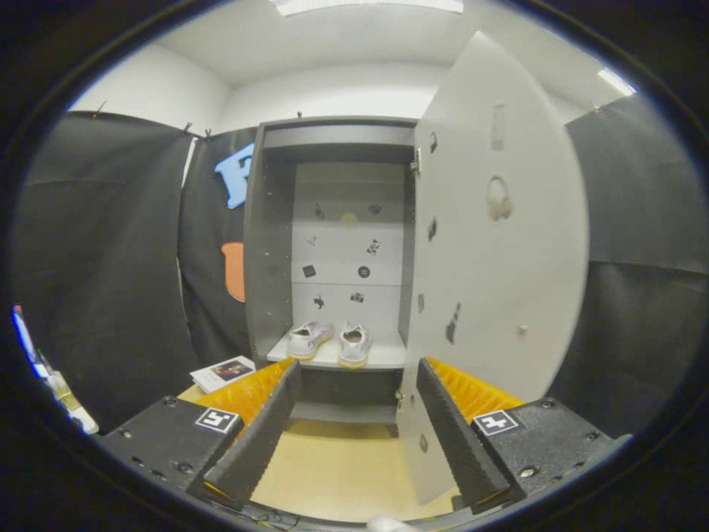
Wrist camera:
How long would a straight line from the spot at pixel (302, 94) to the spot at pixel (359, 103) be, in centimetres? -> 35.6 centimetres
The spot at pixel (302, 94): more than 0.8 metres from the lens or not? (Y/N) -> Y
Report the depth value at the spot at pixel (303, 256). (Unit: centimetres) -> 73.5 centimetres
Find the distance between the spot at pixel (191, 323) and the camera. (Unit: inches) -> 39.2 inches
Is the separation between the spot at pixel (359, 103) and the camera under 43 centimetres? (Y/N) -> N
